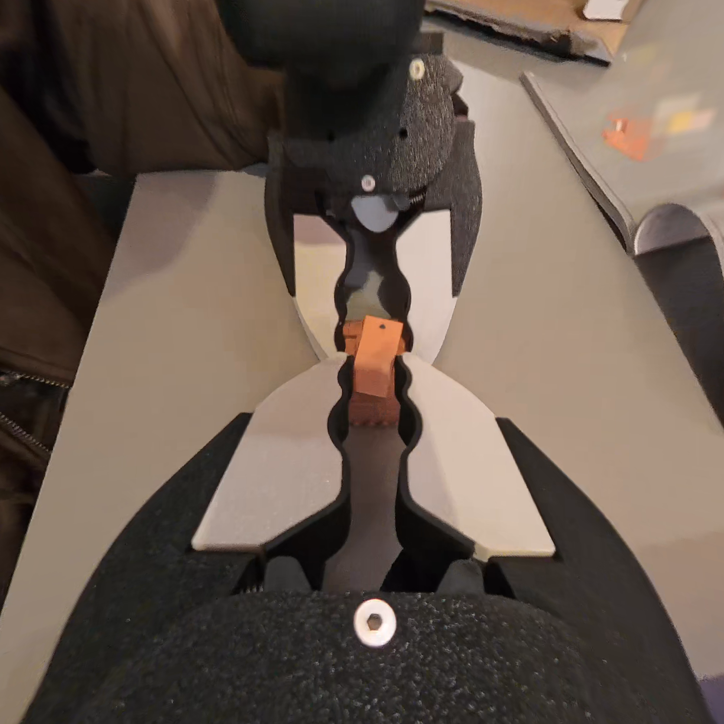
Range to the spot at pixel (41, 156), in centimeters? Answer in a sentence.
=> The distance from the camera to the spot at pixel (41, 156) is 25 cm.
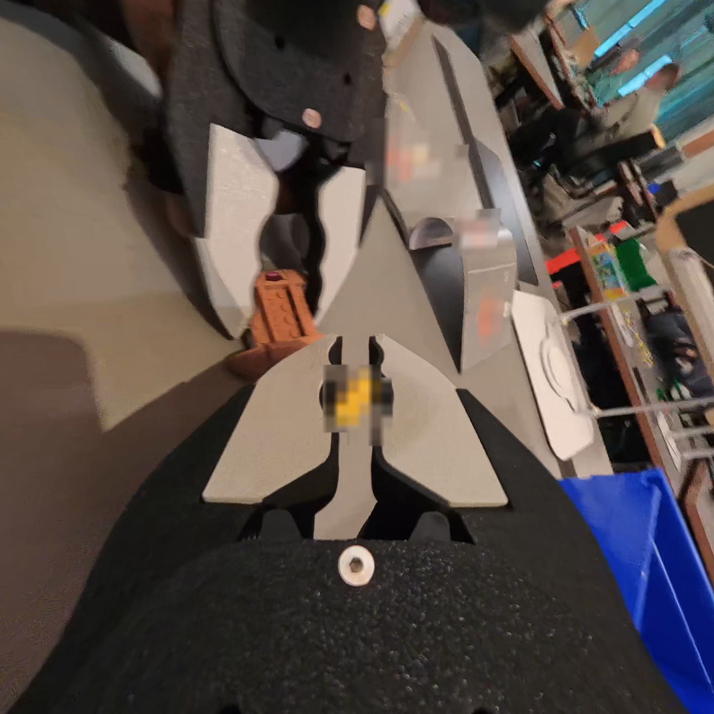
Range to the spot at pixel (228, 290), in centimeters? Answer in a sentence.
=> The distance from the camera to the spot at pixel (228, 290) is 14 cm.
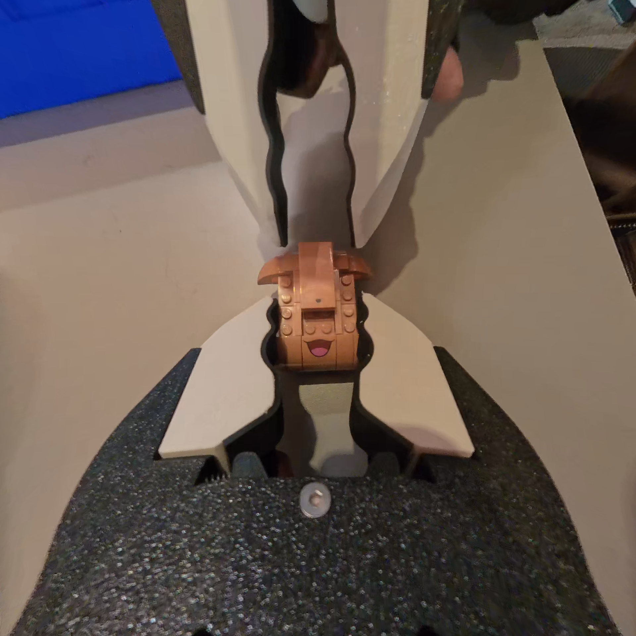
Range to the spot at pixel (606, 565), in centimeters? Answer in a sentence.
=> The distance from the camera to the spot at pixel (606, 565) is 13 cm.
